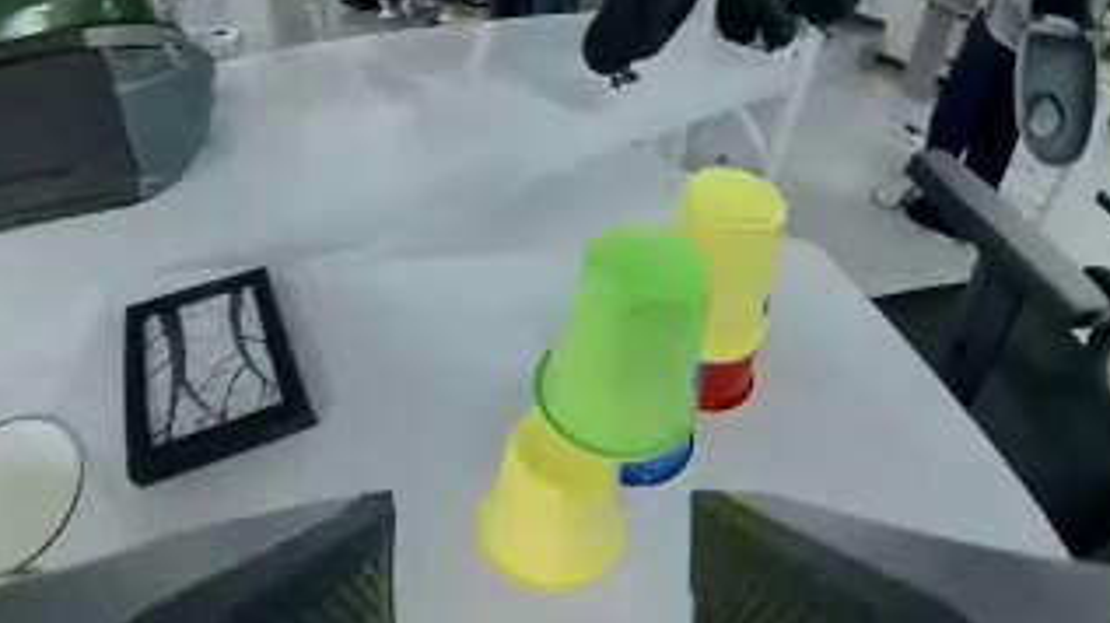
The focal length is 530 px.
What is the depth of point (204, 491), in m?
0.244
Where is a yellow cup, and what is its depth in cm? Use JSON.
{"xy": [551, 519], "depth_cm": 20.6}
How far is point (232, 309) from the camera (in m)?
0.346
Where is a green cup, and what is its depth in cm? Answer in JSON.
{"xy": [621, 372], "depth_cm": 19.0}
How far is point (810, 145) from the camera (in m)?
2.458
